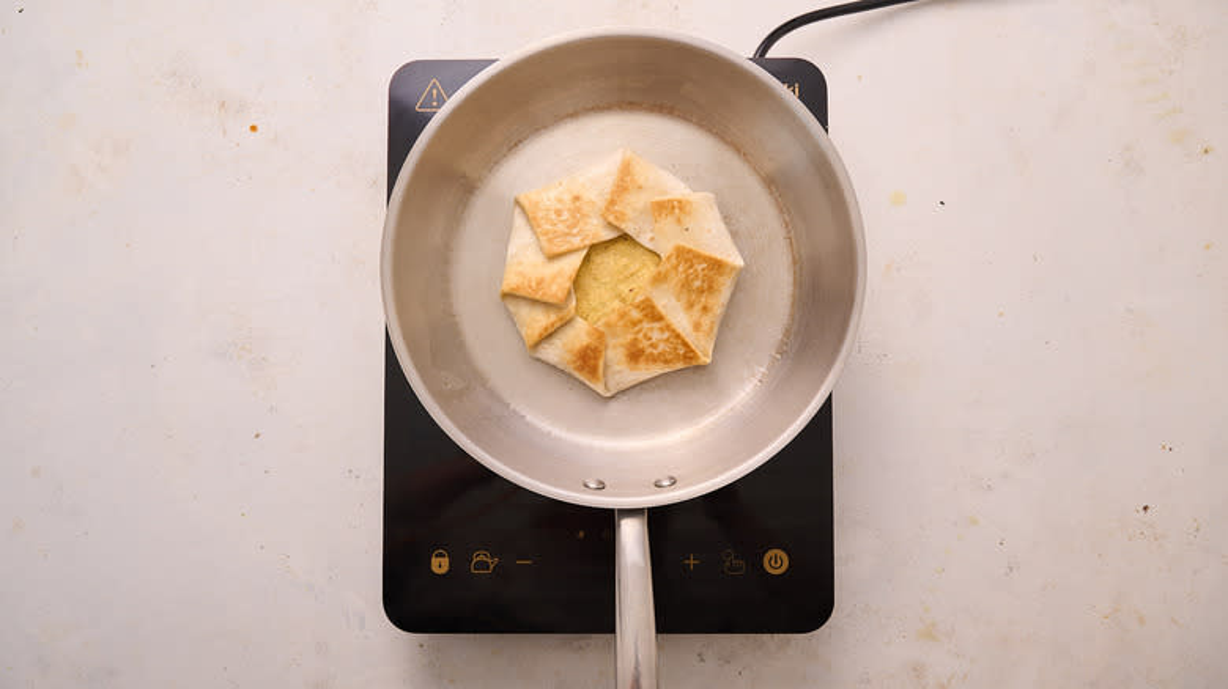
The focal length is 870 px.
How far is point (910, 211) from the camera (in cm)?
57.8
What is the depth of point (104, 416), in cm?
59.1
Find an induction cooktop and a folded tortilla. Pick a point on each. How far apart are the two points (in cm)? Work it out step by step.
Induction cooktop: at (564, 545), depth ≈ 53.4 cm
Folded tortilla: at (619, 274), depth ≈ 55.0 cm
Offset in the image plane ≈ 17.1 cm
Depth offset = 55.0 − 53.4 = 1.6 cm
Straight-line distance = √(offset in the image plane² + depth offset²) = √(17.1² + 1.6²) = 17.2 cm
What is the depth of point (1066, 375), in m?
0.580
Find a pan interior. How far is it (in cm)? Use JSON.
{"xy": [704, 153], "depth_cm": 56.4}
